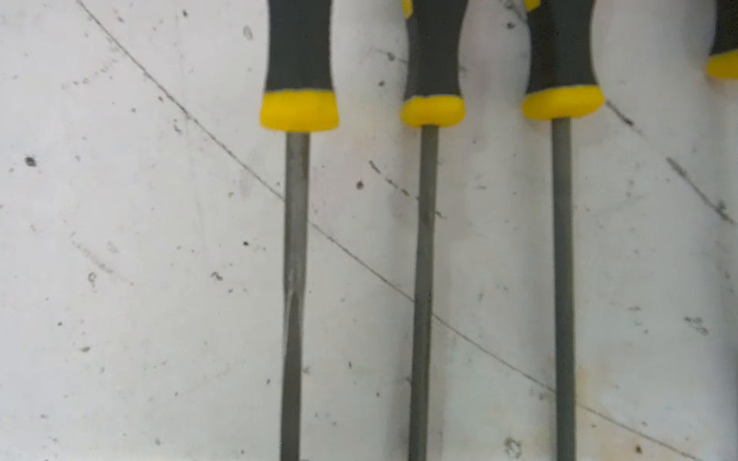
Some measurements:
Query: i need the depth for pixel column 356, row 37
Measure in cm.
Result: 12.8
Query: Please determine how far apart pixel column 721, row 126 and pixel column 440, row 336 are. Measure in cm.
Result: 8.2
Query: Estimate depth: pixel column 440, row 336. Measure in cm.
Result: 13.4
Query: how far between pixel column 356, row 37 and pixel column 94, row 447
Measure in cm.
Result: 11.7
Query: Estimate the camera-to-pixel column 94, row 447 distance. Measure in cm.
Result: 12.5
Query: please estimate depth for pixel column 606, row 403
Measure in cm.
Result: 14.0
